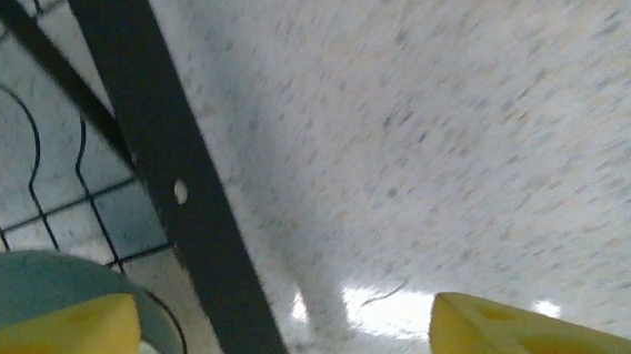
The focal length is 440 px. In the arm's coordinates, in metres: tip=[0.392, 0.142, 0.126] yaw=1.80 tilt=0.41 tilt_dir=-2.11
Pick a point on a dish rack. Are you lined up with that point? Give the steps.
Dish rack: at (61, 143)
Spot straight below the gripper: (356, 185)
Gap right in the picture ≈ -0.168 m
Gap up in the picture ≈ 0.014 m
Picture right, in the arm's axes = (cos(yaw), sin(yaw)) = (cos(1.80), sin(1.80)) = (-0.227, 0.974)
Picture up, in the arm's axes = (-sin(yaw), cos(yaw)) = (-0.974, -0.227)
Move = gap right * picture right + gap up * picture up = -0.168 * (-0.227, 0.974) + 0.014 * (-0.974, -0.227) = (0.025, -0.167) m
Target = tip + move = (0.392, 0.142) + (0.025, -0.167) = (0.417, -0.025) m
Length of the move = sqrt(0.025^2 + (-0.167)^2) = 0.169 m
Lined up (within 0.02 m)? 0.169 >= 0.02, so no
